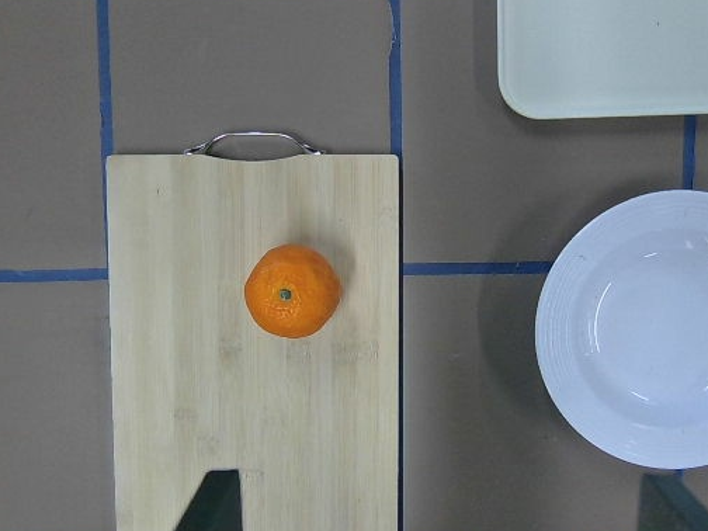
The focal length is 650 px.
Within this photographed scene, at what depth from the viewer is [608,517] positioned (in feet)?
1.820

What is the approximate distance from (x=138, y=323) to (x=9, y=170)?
6.72 inches

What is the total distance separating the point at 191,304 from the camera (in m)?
0.550

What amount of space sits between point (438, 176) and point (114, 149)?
273mm

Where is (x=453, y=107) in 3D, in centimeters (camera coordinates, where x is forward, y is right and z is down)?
(53.9, 8.2, -13.1)

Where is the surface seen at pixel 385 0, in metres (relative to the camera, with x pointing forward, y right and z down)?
(0.537, 0.026, -0.217)

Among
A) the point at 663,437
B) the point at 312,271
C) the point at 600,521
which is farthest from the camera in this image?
the point at 600,521

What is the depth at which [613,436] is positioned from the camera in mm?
520

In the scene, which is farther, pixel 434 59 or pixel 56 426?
pixel 56 426

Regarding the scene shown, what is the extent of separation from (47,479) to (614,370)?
0.499m

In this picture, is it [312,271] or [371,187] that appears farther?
[371,187]

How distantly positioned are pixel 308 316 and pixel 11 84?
1.070 ft

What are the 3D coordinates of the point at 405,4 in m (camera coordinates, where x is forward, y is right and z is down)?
(0.536, 0.042, -0.213)

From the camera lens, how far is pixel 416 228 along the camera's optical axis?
1.796 feet

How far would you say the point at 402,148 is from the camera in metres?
0.543

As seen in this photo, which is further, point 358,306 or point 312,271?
point 358,306

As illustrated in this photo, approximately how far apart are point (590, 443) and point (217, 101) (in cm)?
41.6

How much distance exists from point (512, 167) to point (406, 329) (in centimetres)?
16.2

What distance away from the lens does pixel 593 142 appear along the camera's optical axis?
0.535m

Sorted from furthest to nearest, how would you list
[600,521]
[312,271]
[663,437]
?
1. [600,521]
2. [663,437]
3. [312,271]

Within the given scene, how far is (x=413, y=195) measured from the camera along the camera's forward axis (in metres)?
0.546

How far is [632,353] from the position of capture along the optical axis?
536 millimetres

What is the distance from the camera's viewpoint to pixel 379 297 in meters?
0.542
